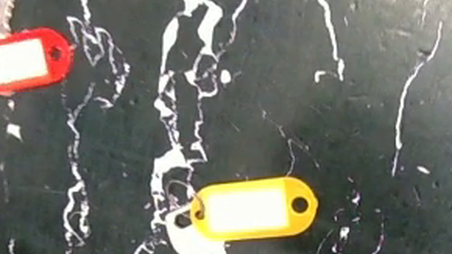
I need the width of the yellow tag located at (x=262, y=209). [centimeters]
2.1 centimeters
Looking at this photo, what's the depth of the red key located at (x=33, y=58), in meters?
0.239 meters
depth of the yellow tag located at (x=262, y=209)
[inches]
9.0 inches
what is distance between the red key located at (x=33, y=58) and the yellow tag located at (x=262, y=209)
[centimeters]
10.7 centimeters
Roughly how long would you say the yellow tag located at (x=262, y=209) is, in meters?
0.050 meters
